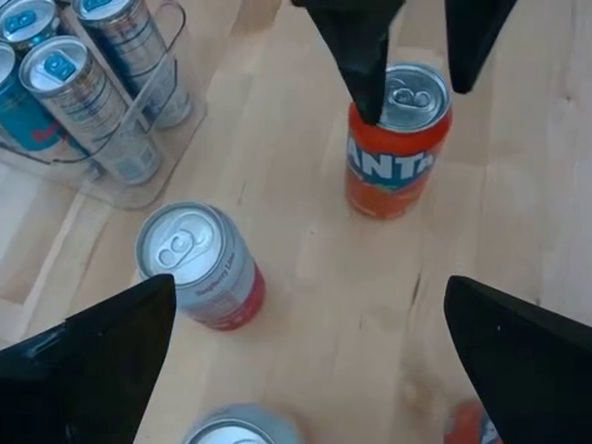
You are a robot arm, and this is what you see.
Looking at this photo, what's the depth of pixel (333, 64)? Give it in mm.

429 millimeters

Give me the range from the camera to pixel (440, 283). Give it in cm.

33.1 centimeters

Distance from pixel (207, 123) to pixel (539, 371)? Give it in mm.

385 millimeters

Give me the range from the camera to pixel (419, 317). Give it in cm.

32.1 centimeters

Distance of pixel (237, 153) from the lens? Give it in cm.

39.5 centimeters

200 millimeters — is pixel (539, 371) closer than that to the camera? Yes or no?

Yes

